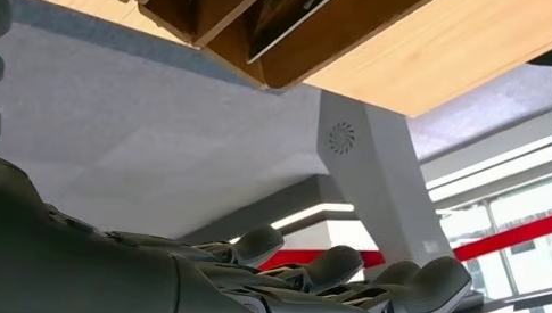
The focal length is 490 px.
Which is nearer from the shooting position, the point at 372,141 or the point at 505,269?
the point at 372,141

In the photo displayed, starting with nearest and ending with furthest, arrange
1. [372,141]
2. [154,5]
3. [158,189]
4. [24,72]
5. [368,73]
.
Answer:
[154,5]
[368,73]
[372,141]
[24,72]
[158,189]

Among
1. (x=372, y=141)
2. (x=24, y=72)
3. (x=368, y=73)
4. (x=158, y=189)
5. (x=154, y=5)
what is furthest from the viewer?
(x=158, y=189)

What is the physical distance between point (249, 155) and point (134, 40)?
54.07 inches

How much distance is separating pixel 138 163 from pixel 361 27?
2783 millimetres

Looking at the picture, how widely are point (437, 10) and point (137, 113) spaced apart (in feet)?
6.59

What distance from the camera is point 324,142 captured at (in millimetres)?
1460

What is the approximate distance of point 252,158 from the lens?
309.5 cm

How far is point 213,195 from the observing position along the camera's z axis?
11.933ft

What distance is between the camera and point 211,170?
10.350 ft

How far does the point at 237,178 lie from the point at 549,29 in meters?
2.96

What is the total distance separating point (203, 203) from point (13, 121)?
1778 millimetres

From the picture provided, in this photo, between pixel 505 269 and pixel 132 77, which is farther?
pixel 505 269

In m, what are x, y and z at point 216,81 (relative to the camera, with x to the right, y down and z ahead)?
(-0.245, -0.321, 2.115)

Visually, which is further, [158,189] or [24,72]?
[158,189]

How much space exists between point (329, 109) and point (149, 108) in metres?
1.07

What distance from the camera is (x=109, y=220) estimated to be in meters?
3.76

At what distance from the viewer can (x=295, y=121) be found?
2673 millimetres

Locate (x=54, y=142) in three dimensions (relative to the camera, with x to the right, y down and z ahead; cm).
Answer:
(-103.8, -6.7, 243.3)

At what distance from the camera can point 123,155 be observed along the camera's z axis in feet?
8.83

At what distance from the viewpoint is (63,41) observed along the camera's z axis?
171.3cm

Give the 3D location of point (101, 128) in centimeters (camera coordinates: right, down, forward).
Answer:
(-80.0, -13.5, 237.4)

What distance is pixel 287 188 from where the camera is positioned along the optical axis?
152.22 inches
